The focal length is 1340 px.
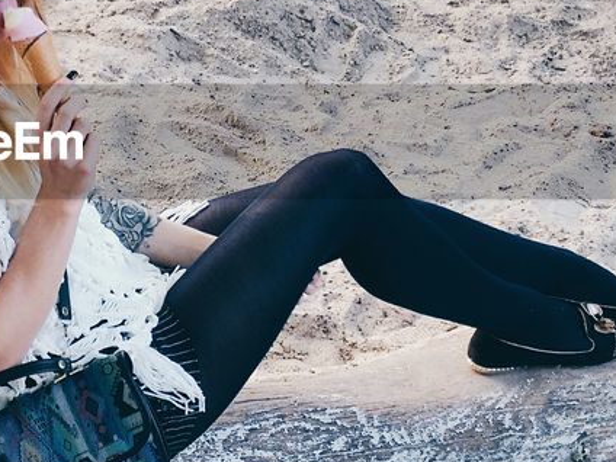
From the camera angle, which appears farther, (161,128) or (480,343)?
(161,128)

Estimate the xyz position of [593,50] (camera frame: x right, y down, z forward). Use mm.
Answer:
(965, -619, 4669)

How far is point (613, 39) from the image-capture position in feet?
15.6

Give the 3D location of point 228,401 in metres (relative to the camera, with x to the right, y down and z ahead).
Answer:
(-0.14, 0.29, 2.30)

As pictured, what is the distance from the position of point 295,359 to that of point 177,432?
1.03 m

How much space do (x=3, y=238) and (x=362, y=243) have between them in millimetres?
819

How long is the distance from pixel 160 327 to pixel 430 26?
8.91ft

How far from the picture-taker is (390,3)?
15.8 feet

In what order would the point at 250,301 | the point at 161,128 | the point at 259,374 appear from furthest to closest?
the point at 161,128, the point at 259,374, the point at 250,301

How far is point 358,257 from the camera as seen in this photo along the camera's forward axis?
255cm

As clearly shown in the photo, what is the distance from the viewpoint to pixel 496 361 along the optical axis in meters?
2.67

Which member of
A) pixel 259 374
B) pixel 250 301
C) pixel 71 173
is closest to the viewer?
pixel 71 173

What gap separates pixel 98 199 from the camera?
2.52m

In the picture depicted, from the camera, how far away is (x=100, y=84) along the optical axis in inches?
163

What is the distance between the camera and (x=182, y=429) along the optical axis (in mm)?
2203

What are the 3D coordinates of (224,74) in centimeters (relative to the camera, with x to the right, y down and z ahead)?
(-27, -50, 430)

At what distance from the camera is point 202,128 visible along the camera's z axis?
158 inches

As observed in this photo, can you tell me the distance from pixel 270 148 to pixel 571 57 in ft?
4.03

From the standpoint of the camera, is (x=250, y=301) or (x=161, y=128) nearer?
(x=250, y=301)

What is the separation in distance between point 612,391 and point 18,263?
1.31 metres

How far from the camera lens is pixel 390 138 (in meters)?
4.10

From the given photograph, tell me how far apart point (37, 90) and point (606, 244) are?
77.7 inches
